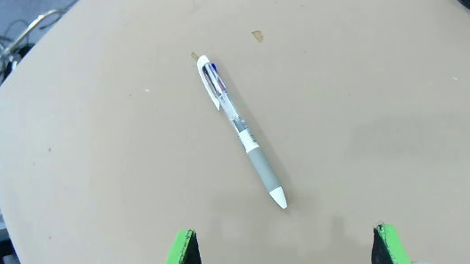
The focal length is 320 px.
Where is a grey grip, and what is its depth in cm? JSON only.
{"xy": [259, 160], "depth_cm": 24.5}
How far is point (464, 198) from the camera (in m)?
0.23
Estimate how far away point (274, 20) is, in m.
0.26
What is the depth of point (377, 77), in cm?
24.7
